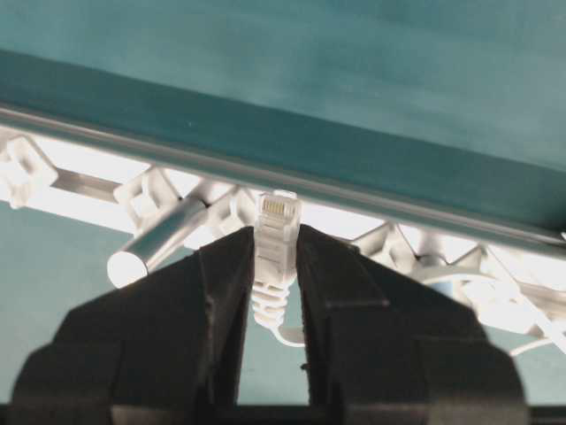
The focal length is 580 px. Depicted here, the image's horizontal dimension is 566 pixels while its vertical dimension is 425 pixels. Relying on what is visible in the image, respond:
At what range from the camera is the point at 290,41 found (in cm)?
20.3

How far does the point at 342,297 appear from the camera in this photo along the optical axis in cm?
9.5

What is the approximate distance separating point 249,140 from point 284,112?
17mm

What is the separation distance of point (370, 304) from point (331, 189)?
0.373 feet

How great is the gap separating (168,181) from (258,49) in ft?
0.19

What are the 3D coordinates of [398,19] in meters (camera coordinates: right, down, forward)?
(0.040, -0.067, 0.192)

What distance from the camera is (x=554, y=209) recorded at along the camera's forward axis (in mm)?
199

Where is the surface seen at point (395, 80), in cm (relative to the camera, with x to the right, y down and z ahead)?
(4.0, -4.8, 19.8)

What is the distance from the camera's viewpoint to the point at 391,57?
7.73 inches

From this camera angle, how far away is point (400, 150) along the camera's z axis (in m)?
0.20

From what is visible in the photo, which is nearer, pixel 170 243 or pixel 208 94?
pixel 170 243

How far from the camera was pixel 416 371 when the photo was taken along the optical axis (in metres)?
0.07

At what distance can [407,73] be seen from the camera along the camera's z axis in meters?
0.20

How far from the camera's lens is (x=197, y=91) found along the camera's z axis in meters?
0.22

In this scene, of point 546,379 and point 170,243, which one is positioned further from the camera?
point 546,379

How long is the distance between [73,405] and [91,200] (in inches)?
5.97

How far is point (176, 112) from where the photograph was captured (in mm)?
222

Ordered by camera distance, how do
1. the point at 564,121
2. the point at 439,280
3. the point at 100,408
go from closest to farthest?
the point at 100,408, the point at 439,280, the point at 564,121

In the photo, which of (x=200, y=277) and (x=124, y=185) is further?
(x=124, y=185)

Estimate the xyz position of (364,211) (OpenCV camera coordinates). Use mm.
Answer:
(28, -3, 187)

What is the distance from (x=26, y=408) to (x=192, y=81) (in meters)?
0.17

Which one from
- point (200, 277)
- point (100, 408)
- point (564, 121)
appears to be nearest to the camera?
point (100, 408)

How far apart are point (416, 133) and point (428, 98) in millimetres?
12
